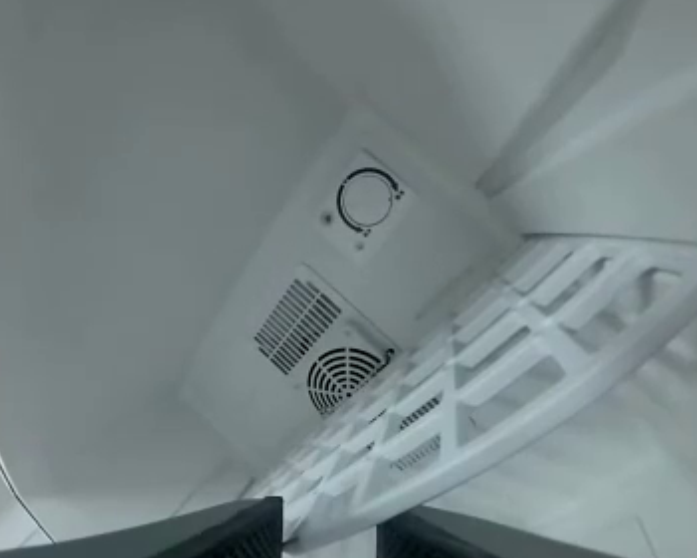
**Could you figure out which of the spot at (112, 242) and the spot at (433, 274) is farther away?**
The spot at (433, 274), it's more distant.

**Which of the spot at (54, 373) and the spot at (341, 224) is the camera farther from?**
The spot at (341, 224) is the farther one.

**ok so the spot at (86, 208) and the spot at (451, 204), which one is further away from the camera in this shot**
Farther: the spot at (451, 204)

